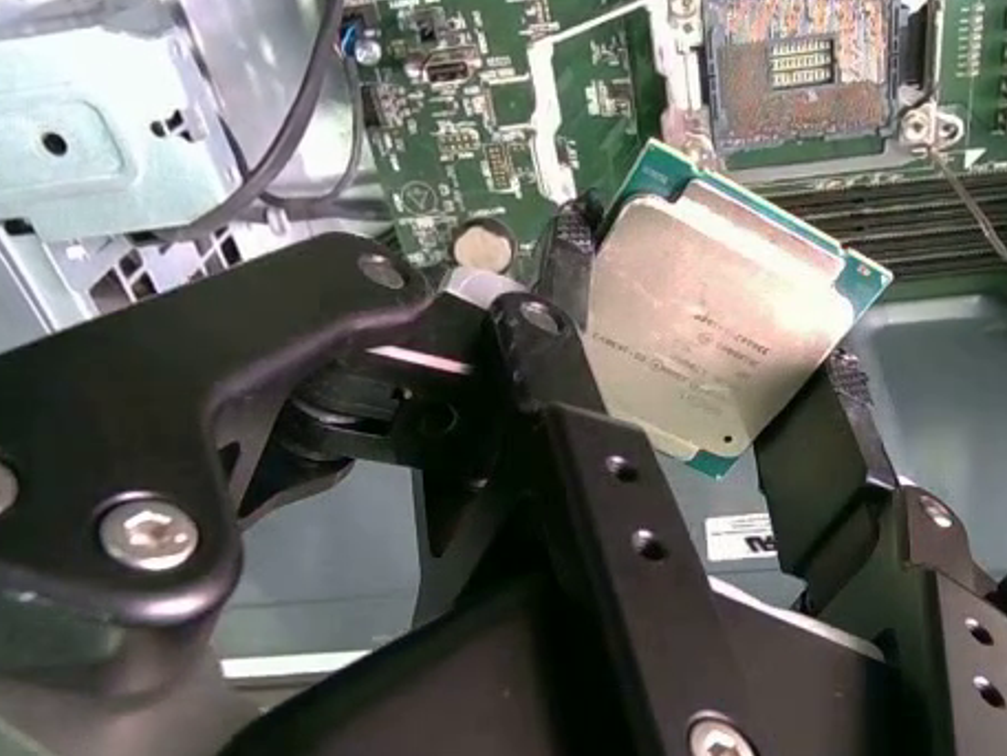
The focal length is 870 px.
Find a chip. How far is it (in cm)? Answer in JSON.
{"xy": [721, 325], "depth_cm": 14.4}
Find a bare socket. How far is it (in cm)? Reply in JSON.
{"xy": [803, 60], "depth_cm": 27.0}
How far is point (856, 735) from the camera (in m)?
0.08
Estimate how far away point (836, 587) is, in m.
0.12
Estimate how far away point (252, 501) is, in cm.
9.6
